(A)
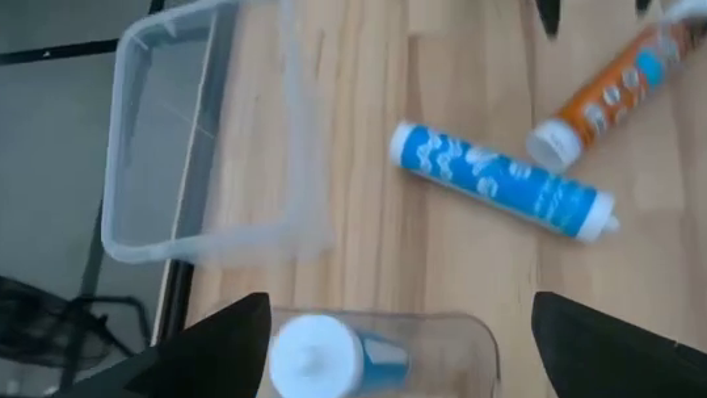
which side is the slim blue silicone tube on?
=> right
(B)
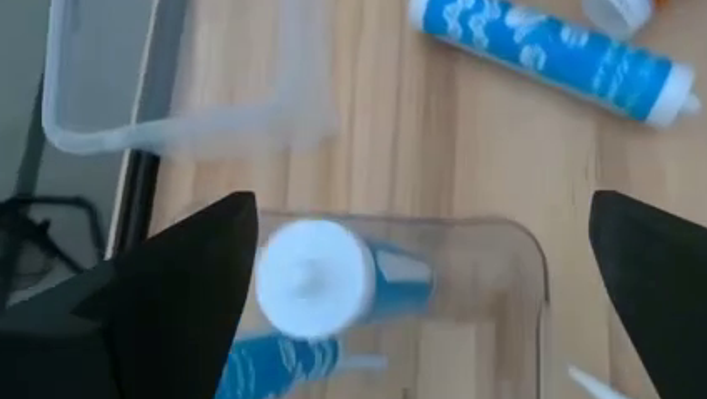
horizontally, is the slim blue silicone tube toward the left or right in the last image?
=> right
